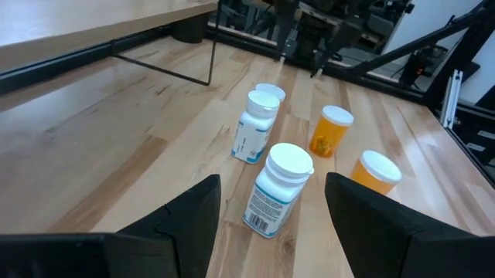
**what length is the white bottle at x=282, y=177
Use centimetres.**
9.0 cm end to end.

**With the gripper opened to 10 cm, will the white bottle at x=282, y=177 fit between the fingers?**
Yes

**How far back from the lens is the white bottle at x=282, y=177 in centimetres?**
Approximately 20.7 cm.

